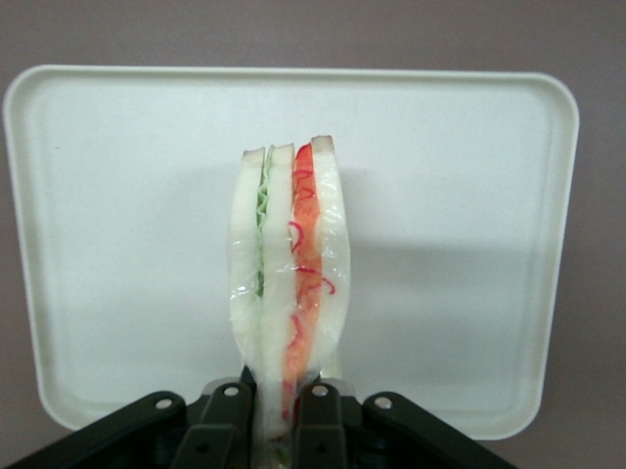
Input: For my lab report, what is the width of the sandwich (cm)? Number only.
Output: 4.3
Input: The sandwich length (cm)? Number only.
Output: 10.7
